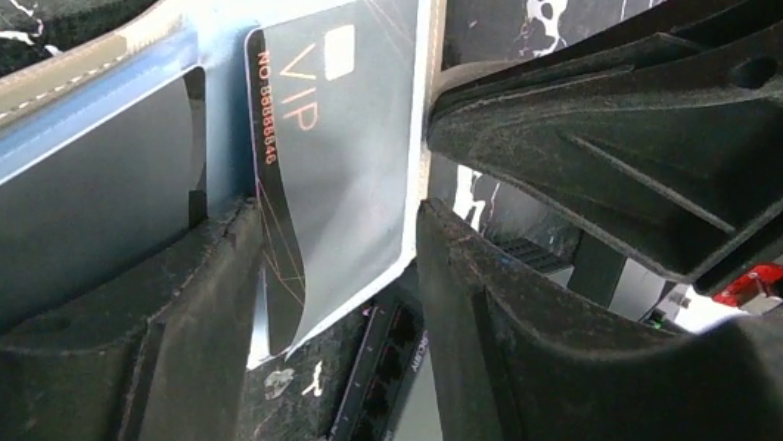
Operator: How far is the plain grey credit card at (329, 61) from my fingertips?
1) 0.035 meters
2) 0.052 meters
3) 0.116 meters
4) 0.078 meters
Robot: 1
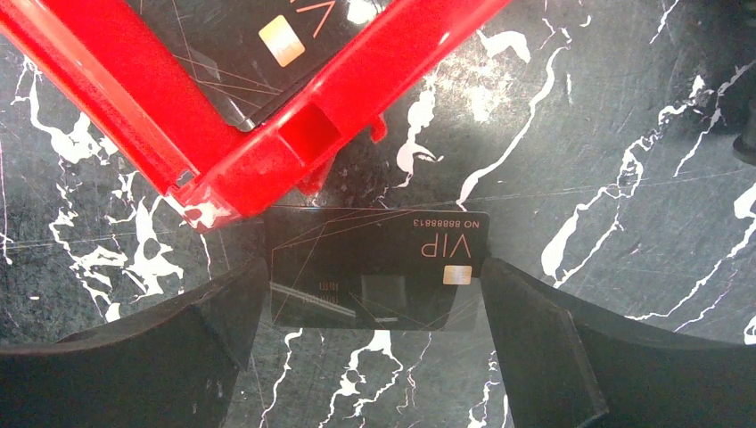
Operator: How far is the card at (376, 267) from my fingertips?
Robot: 0.004 meters.
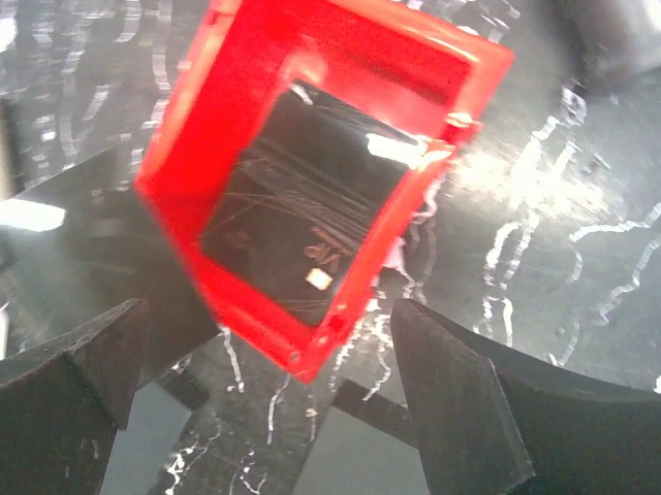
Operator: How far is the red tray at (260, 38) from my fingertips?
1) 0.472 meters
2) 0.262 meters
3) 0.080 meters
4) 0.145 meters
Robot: 4
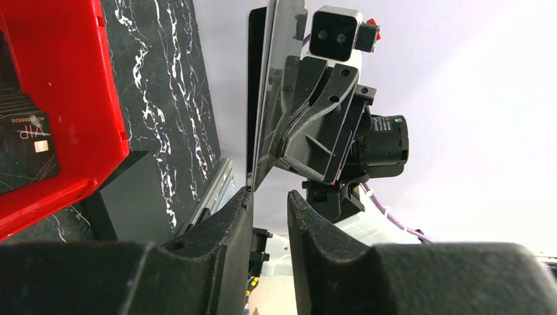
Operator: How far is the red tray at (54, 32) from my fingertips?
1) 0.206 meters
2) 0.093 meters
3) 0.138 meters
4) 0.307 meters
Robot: 1
